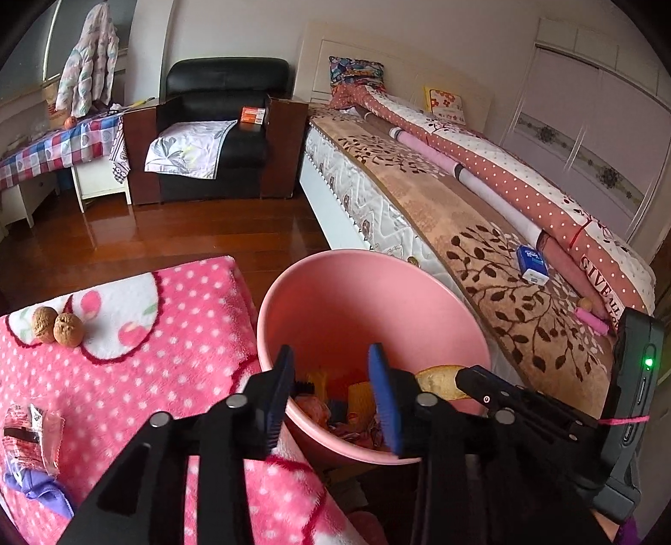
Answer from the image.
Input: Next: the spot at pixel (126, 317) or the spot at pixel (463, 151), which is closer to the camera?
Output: the spot at pixel (126, 317)
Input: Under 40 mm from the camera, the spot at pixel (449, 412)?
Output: no
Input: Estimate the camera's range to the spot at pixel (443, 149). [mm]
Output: approx. 744 mm
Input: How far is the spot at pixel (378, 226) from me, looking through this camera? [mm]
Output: approx. 682 mm
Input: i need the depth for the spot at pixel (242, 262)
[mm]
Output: approx. 1024 mm
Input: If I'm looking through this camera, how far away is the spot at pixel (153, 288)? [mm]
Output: approx. 225 mm
